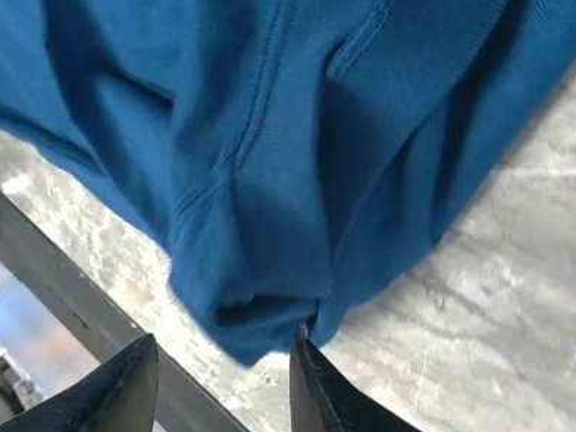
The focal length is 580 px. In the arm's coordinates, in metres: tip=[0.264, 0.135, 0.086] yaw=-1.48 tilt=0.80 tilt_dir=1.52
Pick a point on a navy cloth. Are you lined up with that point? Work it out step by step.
Navy cloth: pixel (287, 100)
Going straight down, the gripper lands at: (283, 303)
Error right in the image: about -0.011 m
Error up in the image: about 0.054 m
Image right, in the arm's axes = (cos(yaw), sin(yaw)) = (cos(-1.48), sin(-1.48)) = (0.091, -0.996)
Image up, in the arm's axes = (-sin(yaw), cos(yaw)) = (0.996, 0.091)
Move = error right * image right + error up * image up = -0.011 * (0.091, -0.996) + 0.054 * (0.996, 0.091) = (0.053, 0.016) m
Goal = tip + move = (0.264, 0.135) + (0.053, 0.016) = (0.317, 0.151) m
Length of the move = sqrt(0.053^2 + 0.016^2) = 0.055 m
Lined up (within 0.02 m)? 0.055 >= 0.02, so no
